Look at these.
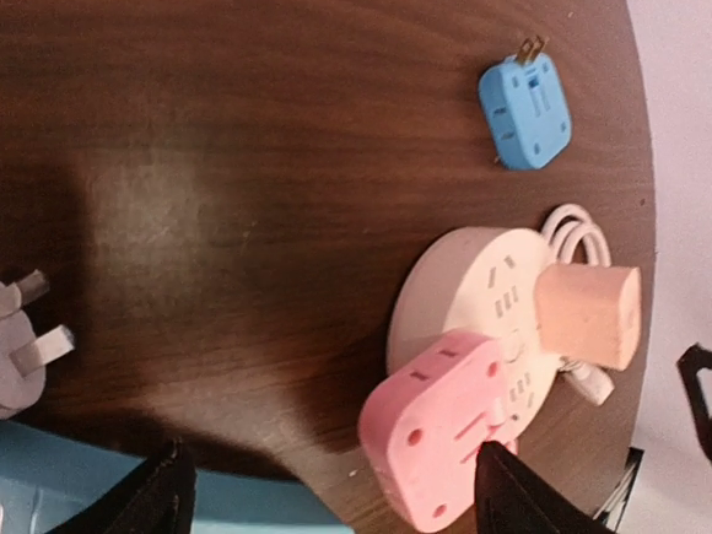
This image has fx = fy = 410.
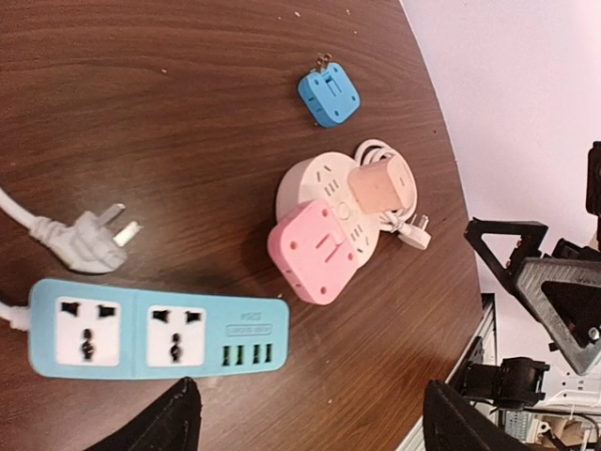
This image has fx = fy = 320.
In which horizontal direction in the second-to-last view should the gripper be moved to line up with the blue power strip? left
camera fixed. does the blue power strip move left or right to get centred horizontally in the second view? right
